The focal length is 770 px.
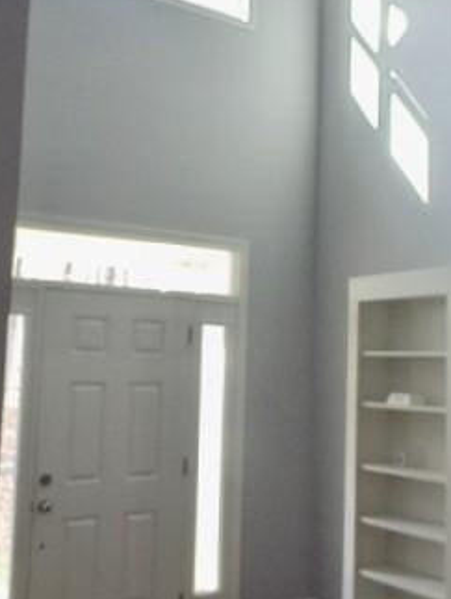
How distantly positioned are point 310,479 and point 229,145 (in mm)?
2503

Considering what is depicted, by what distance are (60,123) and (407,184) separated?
2252mm

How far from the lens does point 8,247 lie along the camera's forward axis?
1.46m

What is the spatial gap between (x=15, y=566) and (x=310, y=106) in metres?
3.77

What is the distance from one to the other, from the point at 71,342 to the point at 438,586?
258 centimetres

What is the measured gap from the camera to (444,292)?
14.0 feet

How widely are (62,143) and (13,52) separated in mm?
3420

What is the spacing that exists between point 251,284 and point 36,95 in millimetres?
1901

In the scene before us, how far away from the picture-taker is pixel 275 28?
575cm

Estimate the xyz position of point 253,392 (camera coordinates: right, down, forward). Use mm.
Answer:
(203, 651, 5470)

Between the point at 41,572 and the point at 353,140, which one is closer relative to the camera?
the point at 41,572

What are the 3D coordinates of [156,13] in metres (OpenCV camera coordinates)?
(-0.46, -1.95, 5.25)

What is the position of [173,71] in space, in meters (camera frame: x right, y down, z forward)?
(-0.35, -1.56, 5.28)

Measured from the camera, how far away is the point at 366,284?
4.85 metres

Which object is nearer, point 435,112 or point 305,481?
point 435,112

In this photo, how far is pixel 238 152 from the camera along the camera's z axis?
18.0ft

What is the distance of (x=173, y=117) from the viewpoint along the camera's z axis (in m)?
5.25

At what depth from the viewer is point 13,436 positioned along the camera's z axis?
463 cm

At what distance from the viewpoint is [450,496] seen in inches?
164

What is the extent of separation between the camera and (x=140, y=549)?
16.3 ft
